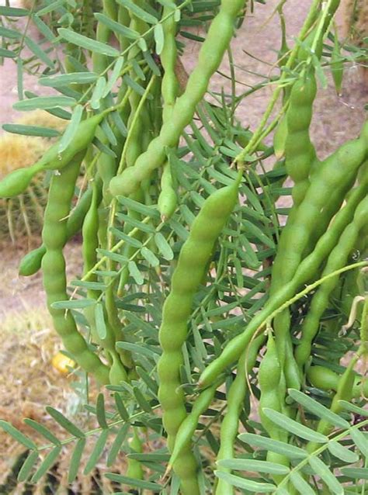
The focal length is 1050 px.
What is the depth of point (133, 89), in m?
0.60
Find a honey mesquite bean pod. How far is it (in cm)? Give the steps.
Pixel: (59, 269)
Edges: (54, 174), (81, 367)
Apparent span = √((81 - 54)² + (367 - 174)²) = 195 px
True span ≈ 11.9 cm
Depth = focal length · true span / apparent span = 1050 · 11.9 / 195 = 64.1 cm
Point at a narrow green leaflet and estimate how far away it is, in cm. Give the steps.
Pixel: (253, 465)
Edges: (217, 462), (289, 469)
Apparent span = √((289 - 217)² + (469 - 462)²) = 72 px
True span ≈ 3.7 cm
Depth = focal length · true span / apparent span = 1050 · 3.7 / 72 = 54.0 cm
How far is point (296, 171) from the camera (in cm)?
58.3
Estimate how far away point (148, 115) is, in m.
0.63
